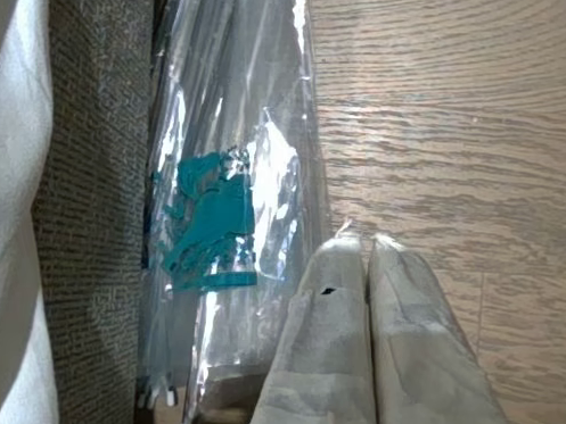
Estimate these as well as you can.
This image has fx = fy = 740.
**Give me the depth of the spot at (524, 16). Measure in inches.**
24.2 inches

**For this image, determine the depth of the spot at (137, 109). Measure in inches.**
18.2 inches

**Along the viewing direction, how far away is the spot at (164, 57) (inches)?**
22.8 inches

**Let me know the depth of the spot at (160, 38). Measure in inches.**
23.6 inches

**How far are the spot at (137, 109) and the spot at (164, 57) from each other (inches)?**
5.0 inches

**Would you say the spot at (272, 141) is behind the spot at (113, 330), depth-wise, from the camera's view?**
yep

